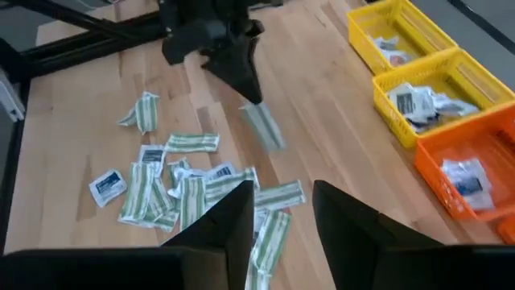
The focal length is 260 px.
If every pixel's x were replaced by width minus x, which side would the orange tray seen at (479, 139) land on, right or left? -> left
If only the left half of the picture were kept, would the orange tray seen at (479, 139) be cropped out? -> yes
